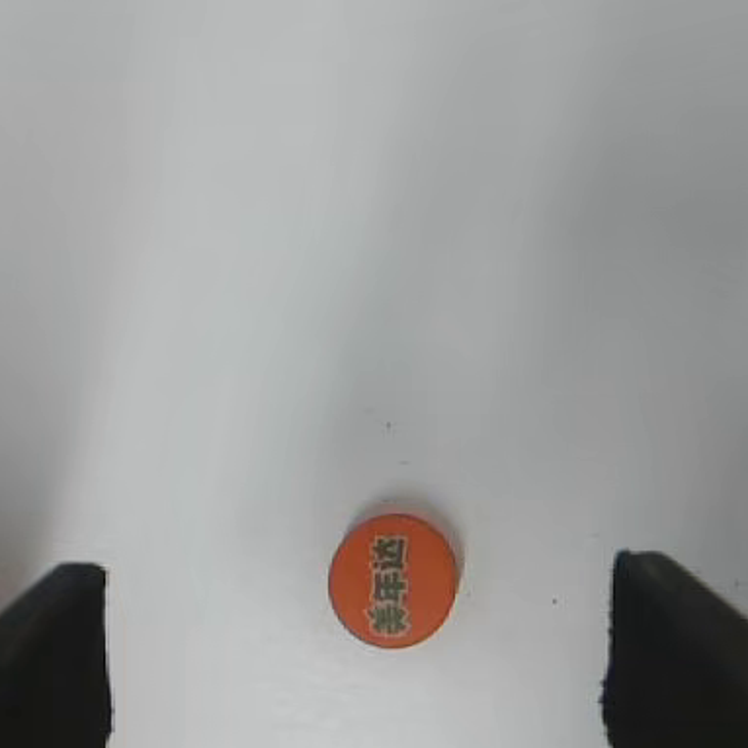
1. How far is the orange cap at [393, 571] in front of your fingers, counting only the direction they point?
Roughly 7.2 cm.
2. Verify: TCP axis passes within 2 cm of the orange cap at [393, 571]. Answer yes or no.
No.
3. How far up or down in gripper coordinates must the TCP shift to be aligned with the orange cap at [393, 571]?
Down by 3.7 cm.
